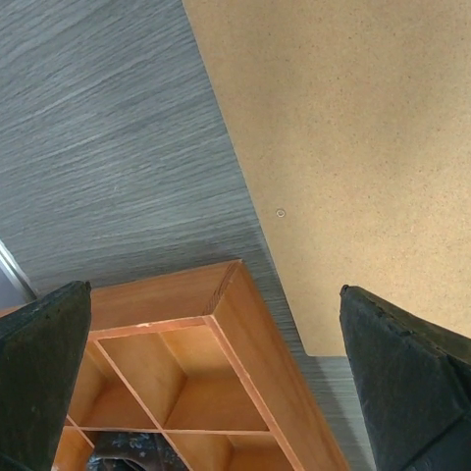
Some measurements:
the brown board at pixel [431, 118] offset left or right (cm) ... 9 to the right
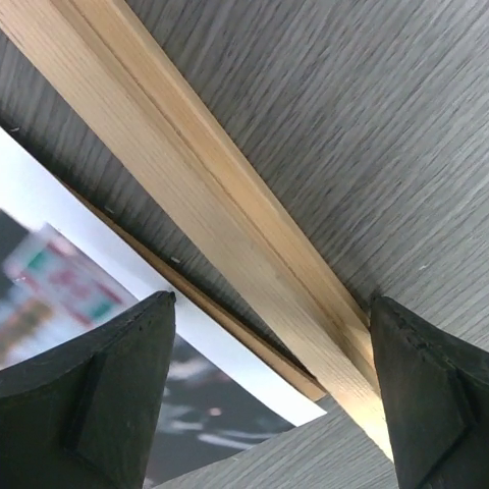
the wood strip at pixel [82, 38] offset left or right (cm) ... 4 to the left
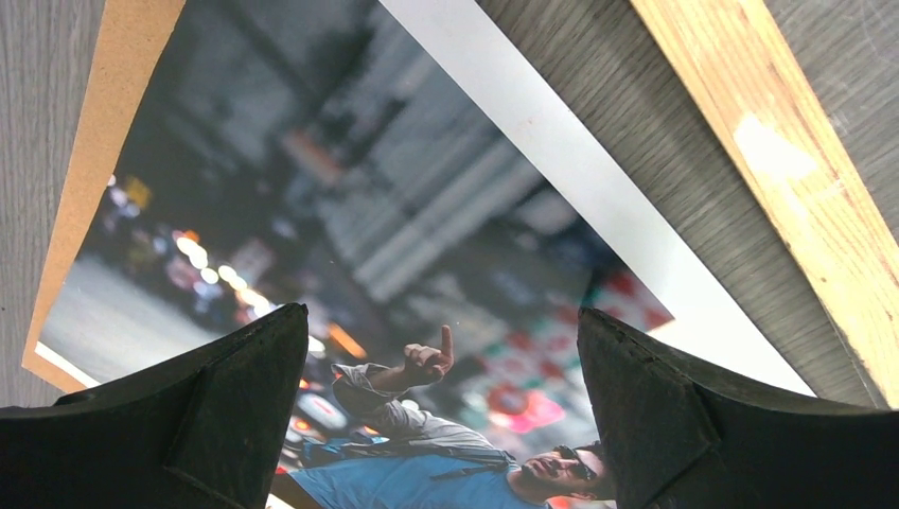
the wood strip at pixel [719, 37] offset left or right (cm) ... 6 to the right
